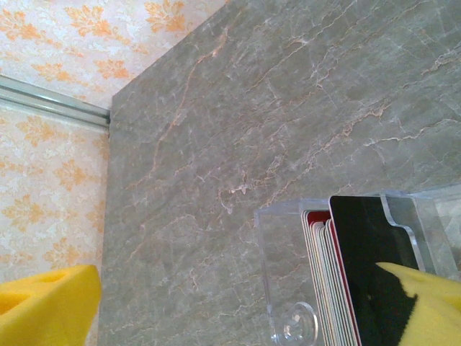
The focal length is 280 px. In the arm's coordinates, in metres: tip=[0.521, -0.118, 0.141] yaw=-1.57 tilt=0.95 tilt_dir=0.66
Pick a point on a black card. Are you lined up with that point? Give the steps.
Black card: pixel (367, 245)
Where the gripper would land if lowered vertically: (357, 261)
Offset right in the image ~ 0.033 m
Offset up in the image ~ 0.010 m
Image right, in the arm's axes = (cos(yaw), sin(yaw)) = (cos(-1.57), sin(-1.57)) = (0.001, -1.000)
Image up, in the arm's axes = (-sin(yaw), cos(yaw)) = (1.000, 0.001)
Move = offset right * image right + offset up * image up = 0.033 * (0.001, -1.000) + 0.010 * (1.000, 0.001) = (0.010, -0.033) m
Target = tip + move = (0.521, -0.118) + (0.010, -0.033) = (0.531, -0.151) m
Length of the move = sqrt(0.010**2 + (-0.033)**2) = 0.034 m
Lined up (within 0.02 m)? 0.034 >= 0.02, so no
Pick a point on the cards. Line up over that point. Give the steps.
Cards: pixel (335, 288)
Where the gripper would land if lowered vertically: (357, 261)
Offset right in the image ~ 0.025 m (measured in the arm's xy plane; from this camera angle, the point appears left of the landing spot)
Offset up in the image ~ -0.004 m
Image right, in the arm's axes = (cos(yaw), sin(yaw)) = (cos(-1.57), sin(-1.57)) = (0.001, -1.000)
Image up, in the arm's axes = (-sin(yaw), cos(yaw)) = (1.000, 0.001)
Move = offset right * image right + offset up * image up = 0.025 * (0.001, -1.000) + (-0.004) * (1.000, 0.001) = (-0.004, -0.025) m
Target = tip + move = (0.521, -0.118) + (-0.004, -0.025) = (0.517, -0.143) m
Length of the move = sqrt((-0.004)**2 + (-0.025)**2) = 0.025 m
Lined up already (within 0.02 m)? 0.025 >= 0.02, so no
